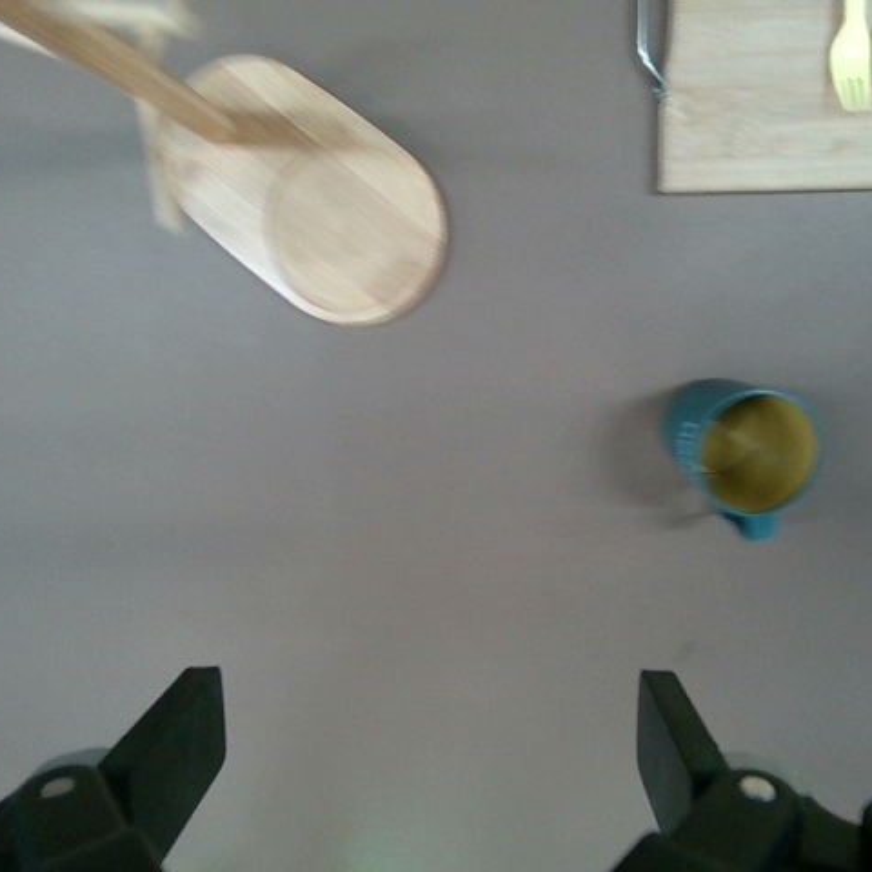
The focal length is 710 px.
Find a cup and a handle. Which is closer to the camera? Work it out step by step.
Cup: pixel (745, 440), depth ≈ 52.9 cm
Handle: pixel (91, 46), depth ≈ 32.8 cm
Compare the depths: 32.8 < 52.9
Closer: handle
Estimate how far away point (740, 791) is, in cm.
10.4
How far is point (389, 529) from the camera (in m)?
0.562
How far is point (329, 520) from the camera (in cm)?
56.2
